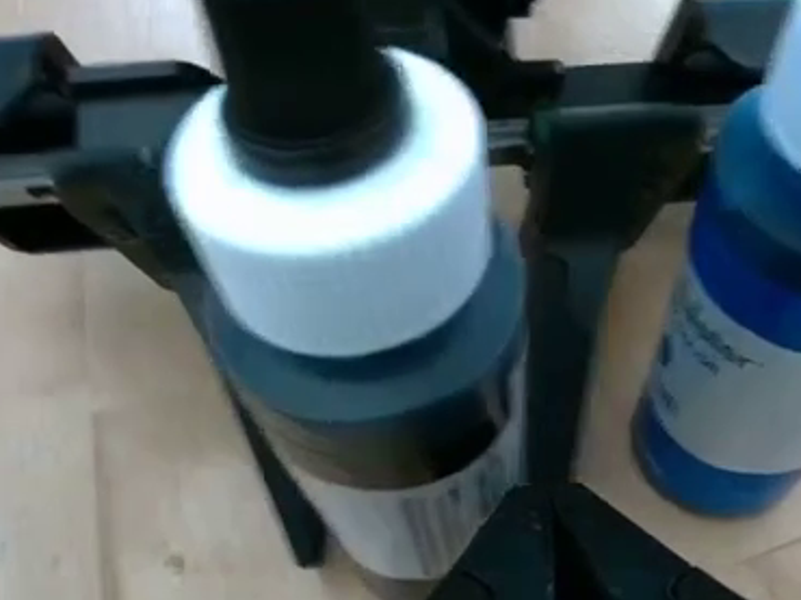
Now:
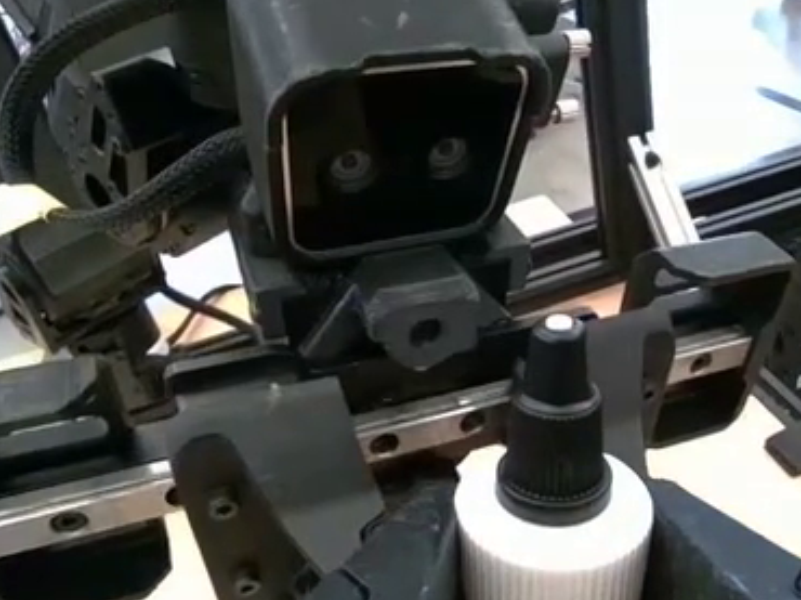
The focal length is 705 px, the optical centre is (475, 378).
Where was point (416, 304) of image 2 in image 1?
moved
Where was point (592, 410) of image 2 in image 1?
moved
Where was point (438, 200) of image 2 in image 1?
moved
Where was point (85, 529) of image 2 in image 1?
moved
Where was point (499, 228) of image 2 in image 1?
moved
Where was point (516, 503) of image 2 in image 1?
moved
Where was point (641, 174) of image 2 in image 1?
out of view
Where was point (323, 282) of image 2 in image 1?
moved
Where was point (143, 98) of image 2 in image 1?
out of view
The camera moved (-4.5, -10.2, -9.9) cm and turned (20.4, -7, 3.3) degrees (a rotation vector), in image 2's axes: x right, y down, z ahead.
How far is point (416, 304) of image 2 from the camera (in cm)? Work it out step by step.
Match in image 1: it moved, so can't triangulate
Estimated depth ≈ 12.3 cm
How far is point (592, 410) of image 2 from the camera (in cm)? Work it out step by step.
Match in image 1: it moved, so can't triangulate
Estimated depth ≈ 8.7 cm
